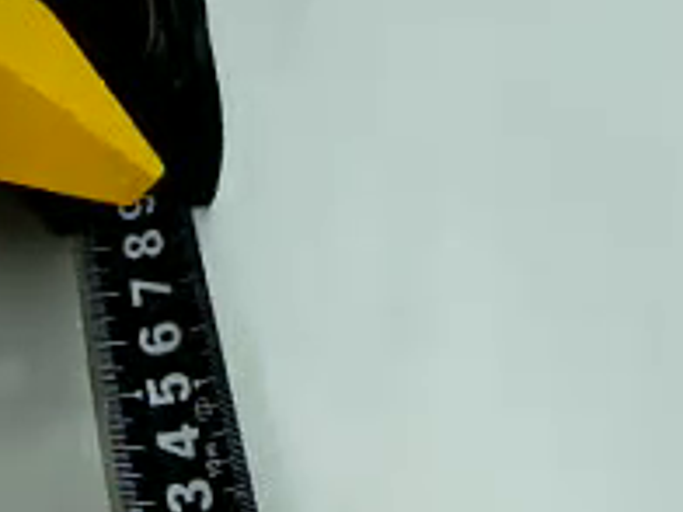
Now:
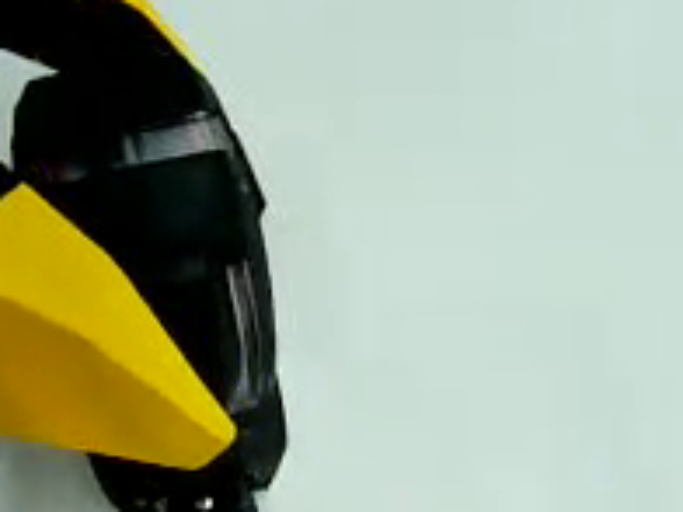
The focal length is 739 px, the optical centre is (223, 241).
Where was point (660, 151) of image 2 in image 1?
out of view
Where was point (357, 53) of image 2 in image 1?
out of view
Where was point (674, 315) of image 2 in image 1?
out of view
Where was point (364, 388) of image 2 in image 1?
[335, 119]
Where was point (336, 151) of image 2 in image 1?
out of view
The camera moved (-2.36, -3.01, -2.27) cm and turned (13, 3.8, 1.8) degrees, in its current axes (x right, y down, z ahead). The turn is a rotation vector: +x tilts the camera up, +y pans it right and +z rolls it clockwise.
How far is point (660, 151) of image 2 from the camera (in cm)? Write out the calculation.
Same point in image 1: out of view, so can't triangulate
Depth by eye: about 24.4 cm
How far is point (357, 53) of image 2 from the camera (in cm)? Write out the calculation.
Same point in image 1: out of view, so can't triangulate
Depth by eye: about 27.9 cm
